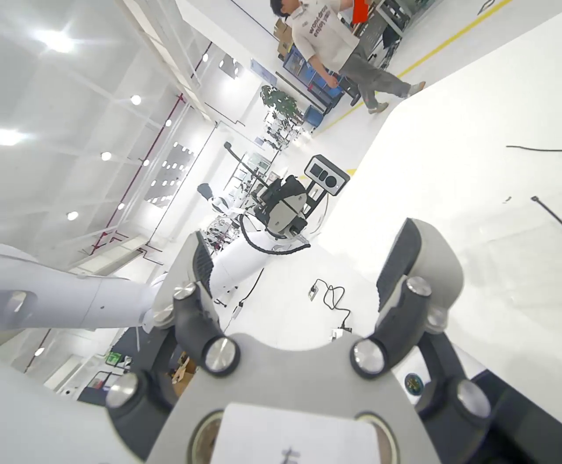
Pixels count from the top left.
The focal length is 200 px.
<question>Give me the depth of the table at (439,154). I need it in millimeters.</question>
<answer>About 422 millimeters</answer>
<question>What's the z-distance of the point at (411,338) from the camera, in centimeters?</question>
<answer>About 6.2 centimeters</answer>
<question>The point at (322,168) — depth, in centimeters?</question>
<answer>About 29.8 centimeters</answer>
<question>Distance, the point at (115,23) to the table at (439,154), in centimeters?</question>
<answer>About 618.1 centimeters</answer>
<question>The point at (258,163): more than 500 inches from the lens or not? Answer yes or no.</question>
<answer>No</answer>
